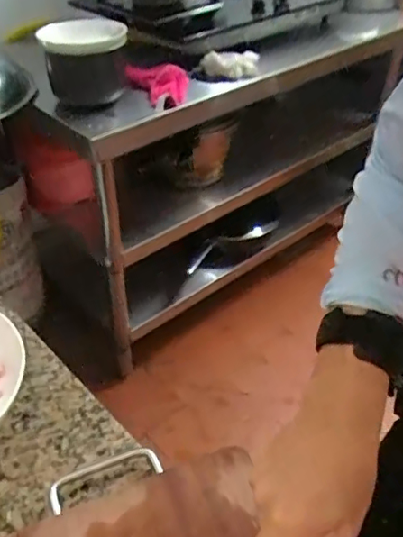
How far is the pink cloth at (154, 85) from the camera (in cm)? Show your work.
Edge pixels: (127, 80), (189, 80)
True size ≈ 13.4 cm
Apparent size = 189 - 127 = 62 px
Focal length ≈ 550 px
Depth = focal length · true size / apparent size = 550 · 13.4 / 62 = 118.9 cm
